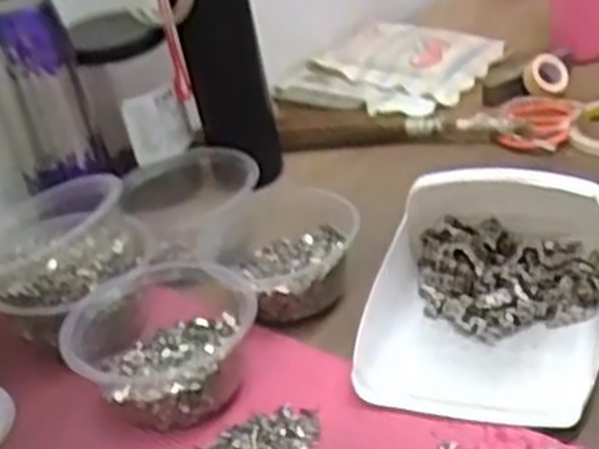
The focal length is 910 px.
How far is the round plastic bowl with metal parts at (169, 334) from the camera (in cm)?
58.6
